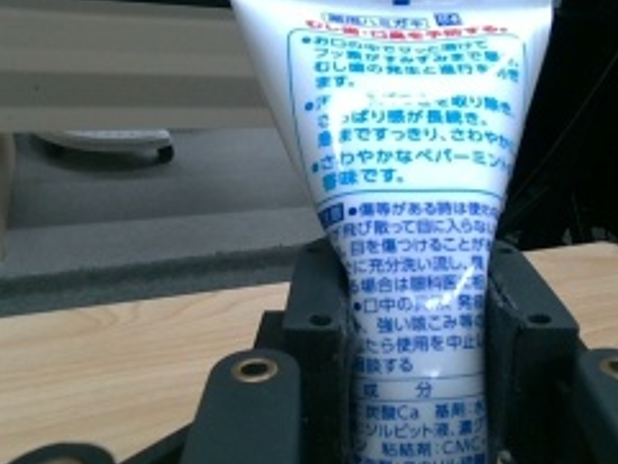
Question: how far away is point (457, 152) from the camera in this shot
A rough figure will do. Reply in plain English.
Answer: Along the camera's viewing axis, point (457, 152) is 0.09 m out.

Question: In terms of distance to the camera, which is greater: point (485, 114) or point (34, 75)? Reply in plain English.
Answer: Of point (485, 114) and point (34, 75), the one farther from the camera is point (34, 75).

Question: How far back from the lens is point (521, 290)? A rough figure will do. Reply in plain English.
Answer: The range from the camera to point (521, 290) is 0.08 m.

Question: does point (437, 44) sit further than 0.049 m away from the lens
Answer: yes

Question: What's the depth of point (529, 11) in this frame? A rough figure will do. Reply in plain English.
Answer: In camera coordinates, point (529, 11) has a depth of 0.09 m.

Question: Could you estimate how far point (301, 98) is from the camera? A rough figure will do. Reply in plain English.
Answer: Point (301, 98) lies at roughly 0.09 m from the camera.

